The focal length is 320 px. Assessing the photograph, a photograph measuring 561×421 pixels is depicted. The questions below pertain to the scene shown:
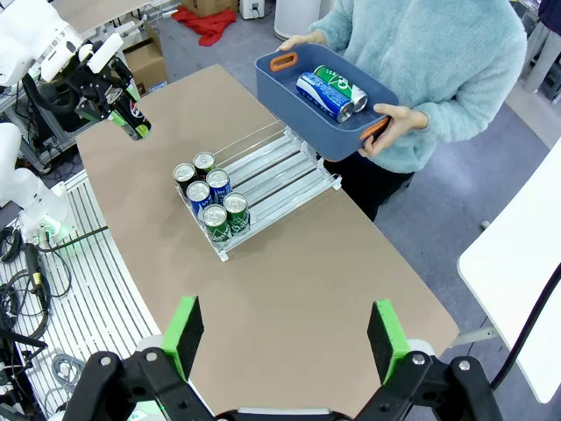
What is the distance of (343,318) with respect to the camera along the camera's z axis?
0.700m

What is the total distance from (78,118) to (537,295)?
2.589 meters

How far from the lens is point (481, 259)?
0.788 metres

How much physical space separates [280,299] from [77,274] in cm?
65.1

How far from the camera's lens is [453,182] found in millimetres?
1982

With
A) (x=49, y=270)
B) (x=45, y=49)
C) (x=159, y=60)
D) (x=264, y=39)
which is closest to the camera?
(x=45, y=49)

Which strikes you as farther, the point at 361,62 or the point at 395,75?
the point at 361,62

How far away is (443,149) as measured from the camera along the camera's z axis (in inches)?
82.95

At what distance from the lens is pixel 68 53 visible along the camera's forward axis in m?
0.371

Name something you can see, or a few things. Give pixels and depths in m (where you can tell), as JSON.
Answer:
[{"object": "green can", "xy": [341, 81], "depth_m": 0.659}, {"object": "dark blue tub", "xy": [289, 92]}, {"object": "blue can", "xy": [320, 96], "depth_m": 0.657}]

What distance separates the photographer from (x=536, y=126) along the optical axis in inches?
94.62

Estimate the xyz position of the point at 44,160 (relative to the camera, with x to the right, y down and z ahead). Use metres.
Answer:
(-1.620, -0.405, 1.723)

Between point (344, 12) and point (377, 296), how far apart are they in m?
0.763

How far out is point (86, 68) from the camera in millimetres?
410

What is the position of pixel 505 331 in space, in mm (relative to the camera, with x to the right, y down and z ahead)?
(644, 320, 695)

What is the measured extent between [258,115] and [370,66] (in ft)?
1.291

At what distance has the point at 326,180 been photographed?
0.856 meters

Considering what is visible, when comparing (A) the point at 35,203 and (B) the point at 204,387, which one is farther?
(A) the point at 35,203
